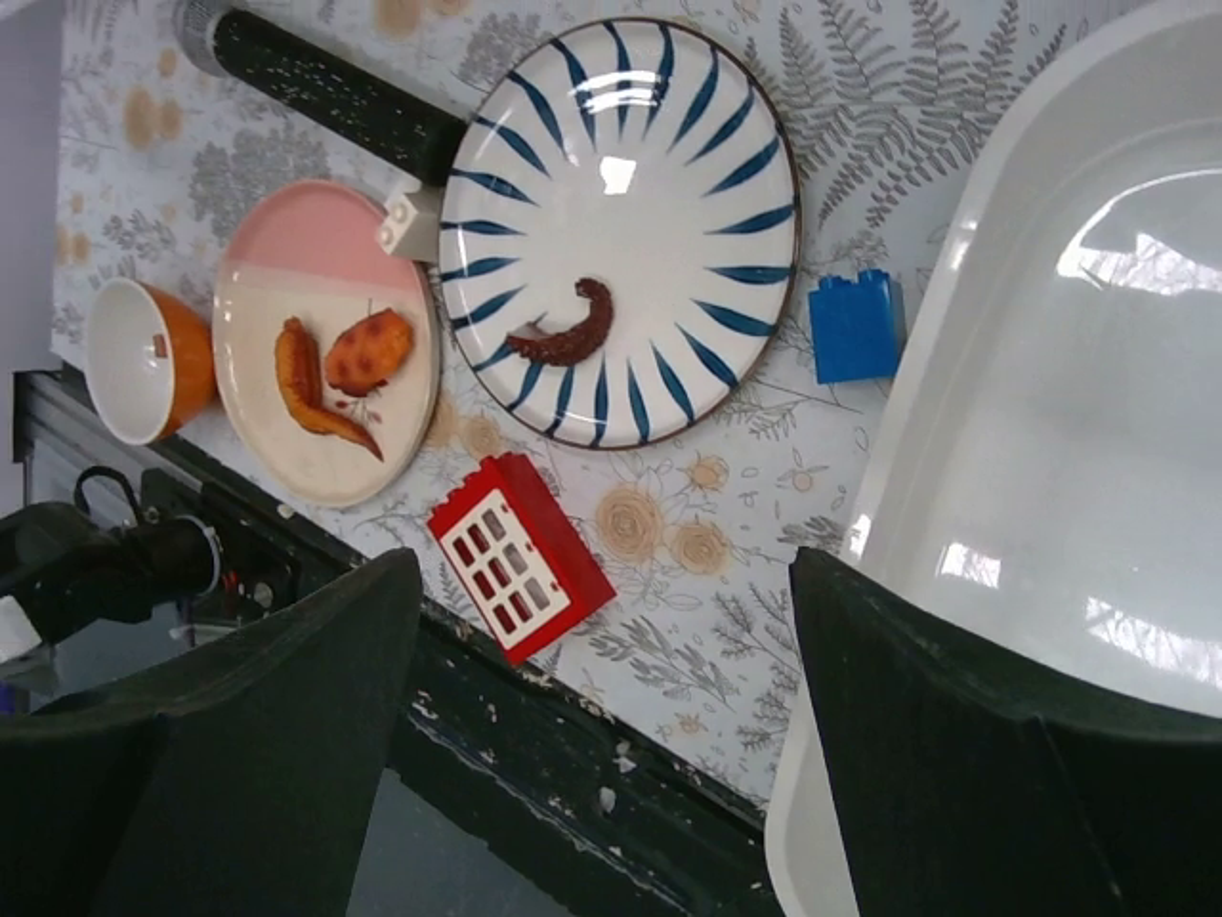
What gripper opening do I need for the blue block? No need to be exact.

I'd put it at 34 millimetres.

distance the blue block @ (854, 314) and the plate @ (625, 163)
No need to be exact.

roughly 143 millimetres

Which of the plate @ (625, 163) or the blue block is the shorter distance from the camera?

Looks like the blue block.

